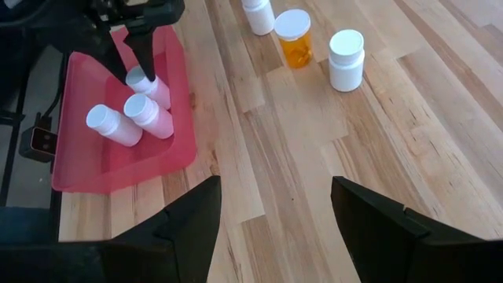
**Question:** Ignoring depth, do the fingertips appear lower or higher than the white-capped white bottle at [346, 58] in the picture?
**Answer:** Lower.

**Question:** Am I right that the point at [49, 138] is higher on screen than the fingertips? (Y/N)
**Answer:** Y.

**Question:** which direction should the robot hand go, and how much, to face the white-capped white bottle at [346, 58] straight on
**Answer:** Right by 0.087 m, up by 0.043 m.

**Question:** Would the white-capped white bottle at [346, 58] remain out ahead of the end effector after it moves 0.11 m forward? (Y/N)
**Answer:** Y.

